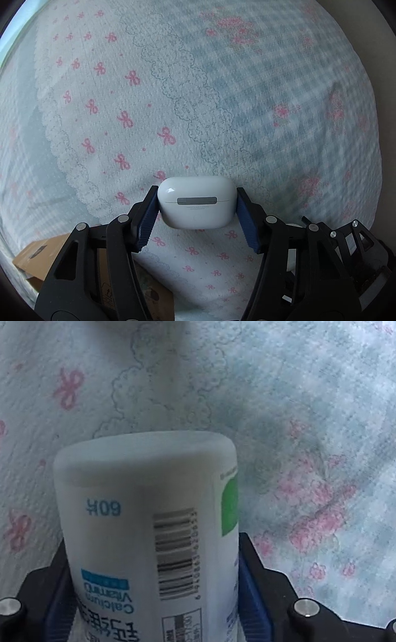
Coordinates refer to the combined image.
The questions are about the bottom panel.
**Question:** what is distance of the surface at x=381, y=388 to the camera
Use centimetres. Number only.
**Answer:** 14.2

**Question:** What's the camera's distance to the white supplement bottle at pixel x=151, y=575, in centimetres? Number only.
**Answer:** 8.0

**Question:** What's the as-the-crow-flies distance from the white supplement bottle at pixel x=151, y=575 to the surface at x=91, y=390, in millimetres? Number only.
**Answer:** 78

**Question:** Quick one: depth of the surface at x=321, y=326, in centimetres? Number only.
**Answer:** 13.7

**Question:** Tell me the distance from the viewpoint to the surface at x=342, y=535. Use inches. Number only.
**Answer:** 5.6

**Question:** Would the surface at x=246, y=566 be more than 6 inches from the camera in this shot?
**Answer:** No.

